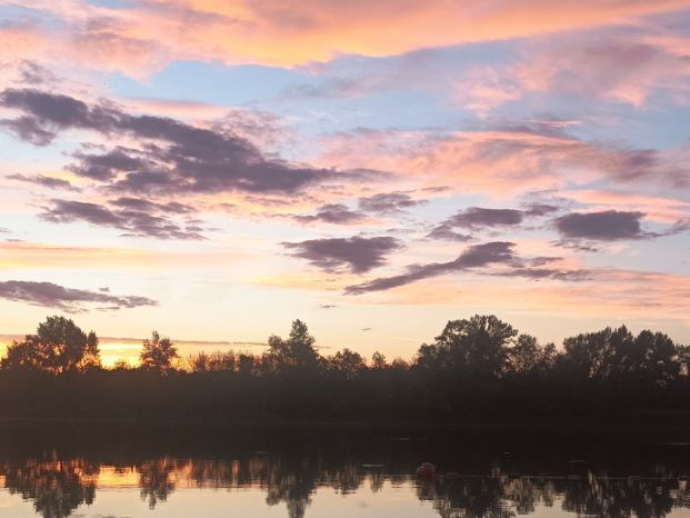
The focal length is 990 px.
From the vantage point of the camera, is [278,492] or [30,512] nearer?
[30,512]

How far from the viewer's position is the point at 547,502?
1183 inches

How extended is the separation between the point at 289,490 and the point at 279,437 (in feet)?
153

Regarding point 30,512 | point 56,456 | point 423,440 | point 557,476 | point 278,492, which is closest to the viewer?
point 30,512

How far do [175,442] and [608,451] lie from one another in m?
28.3

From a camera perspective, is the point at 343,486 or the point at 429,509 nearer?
the point at 429,509

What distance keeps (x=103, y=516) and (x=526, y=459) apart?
31105mm

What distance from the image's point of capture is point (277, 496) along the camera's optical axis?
30547 mm

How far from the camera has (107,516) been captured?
81.7 feet

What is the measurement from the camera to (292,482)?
3530cm

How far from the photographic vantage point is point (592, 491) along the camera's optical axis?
33.8 m

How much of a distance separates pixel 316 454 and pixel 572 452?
638 inches

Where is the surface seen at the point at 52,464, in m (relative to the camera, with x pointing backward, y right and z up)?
(-42.64, -12.42, -8.76)

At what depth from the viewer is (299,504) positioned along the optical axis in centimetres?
2873

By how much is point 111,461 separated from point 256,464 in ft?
21.2

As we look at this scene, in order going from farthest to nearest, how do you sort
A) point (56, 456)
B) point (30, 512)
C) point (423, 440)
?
1. point (423, 440)
2. point (56, 456)
3. point (30, 512)

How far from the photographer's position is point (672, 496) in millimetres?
33276

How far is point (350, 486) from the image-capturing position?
34547 mm

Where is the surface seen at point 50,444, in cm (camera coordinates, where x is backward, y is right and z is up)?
(-6172, -1810, -1144)

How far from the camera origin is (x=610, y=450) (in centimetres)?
6351

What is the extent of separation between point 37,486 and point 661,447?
170 feet

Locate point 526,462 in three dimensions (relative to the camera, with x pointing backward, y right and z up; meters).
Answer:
(-48.57, 8.99, -10.14)

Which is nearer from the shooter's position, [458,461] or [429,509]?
[429,509]
